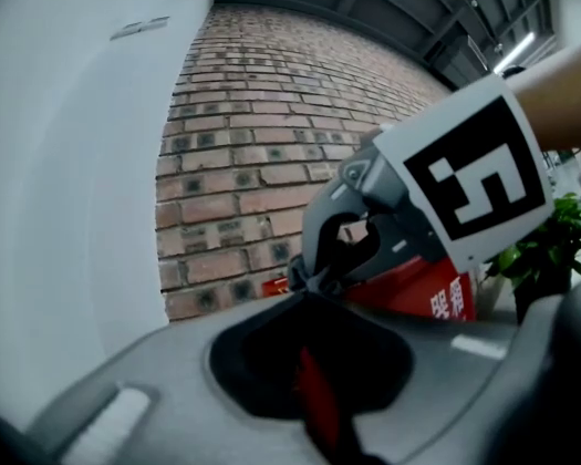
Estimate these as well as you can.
how far away is point x=157, y=221 from the camera in this shot
Use inches. 11.4
what is distance of point x=157, y=217 to the camera
Use inches. 11.5
What is the distance between the camera and point x=394, y=199 (inches)? 2.9
I'd like to know how much farther point x=334, y=85 is than point x=189, y=113 from where the camera is. Use inches. 6.7
Depth of point x=436, y=293 from the viewer (inches)? 7.2
How far does the camera sit from point x=234, y=105 (inches)? 15.0
For the log: distance between point x=189, y=113 and point x=157, y=221 (inches)? 11.9
